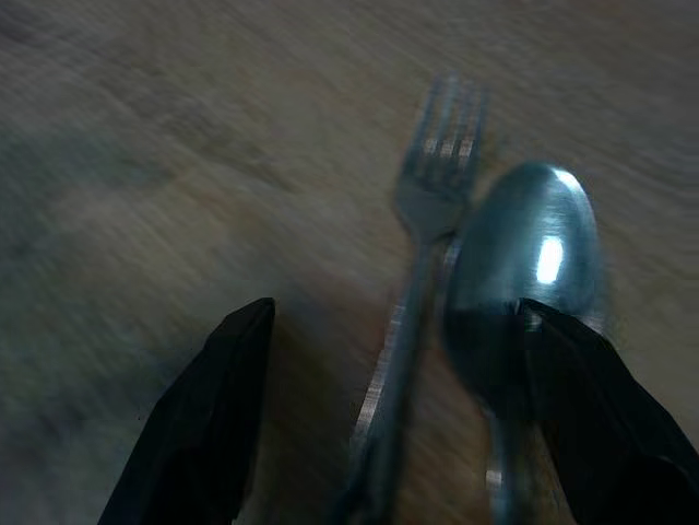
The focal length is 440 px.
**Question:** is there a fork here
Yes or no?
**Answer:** Yes.

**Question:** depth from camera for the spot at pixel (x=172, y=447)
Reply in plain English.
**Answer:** By my estimate, the spot at pixel (x=172, y=447) is 2.5 inches from the camera.

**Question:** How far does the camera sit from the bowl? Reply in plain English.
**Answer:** I can't find the bowl in this picture.

